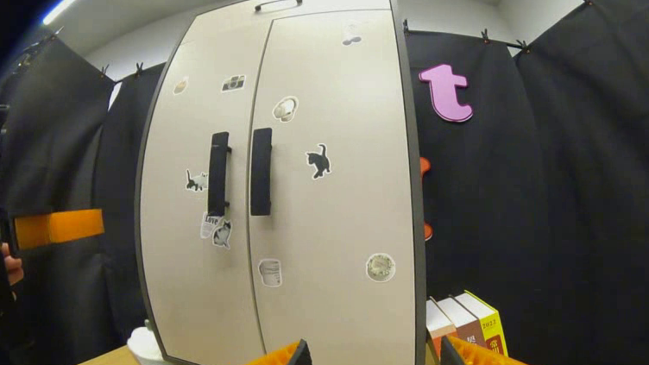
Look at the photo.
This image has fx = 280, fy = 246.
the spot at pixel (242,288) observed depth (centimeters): 40.6
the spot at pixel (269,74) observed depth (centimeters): 47.2
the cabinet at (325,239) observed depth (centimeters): 40.0
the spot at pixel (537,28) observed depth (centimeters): 104.3
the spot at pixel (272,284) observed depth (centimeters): 40.2
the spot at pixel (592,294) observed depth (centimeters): 47.0
